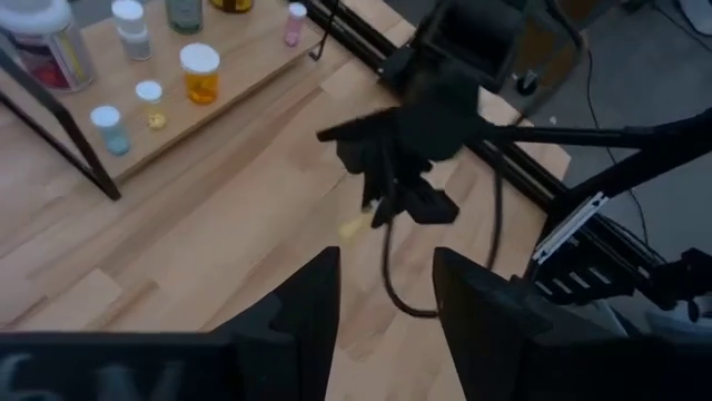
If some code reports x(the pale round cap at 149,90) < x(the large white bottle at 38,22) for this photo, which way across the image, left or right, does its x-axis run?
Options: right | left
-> left
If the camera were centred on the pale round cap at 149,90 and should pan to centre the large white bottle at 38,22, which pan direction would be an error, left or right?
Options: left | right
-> right
